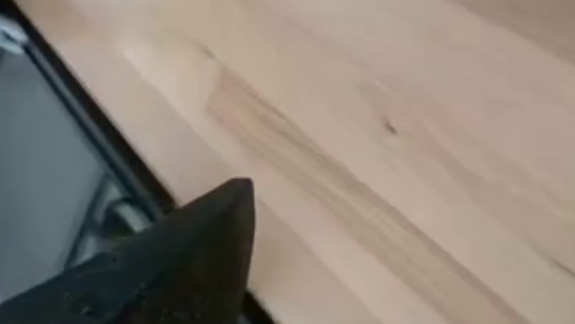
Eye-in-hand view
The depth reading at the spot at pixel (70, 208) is 18.8 inches.
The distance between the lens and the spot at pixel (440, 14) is 9.6 inches.
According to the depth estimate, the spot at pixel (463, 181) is 9.3 inches from the camera.
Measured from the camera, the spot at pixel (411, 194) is 10.0 inches away.
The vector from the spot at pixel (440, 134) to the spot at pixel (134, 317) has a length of 7.8 inches.
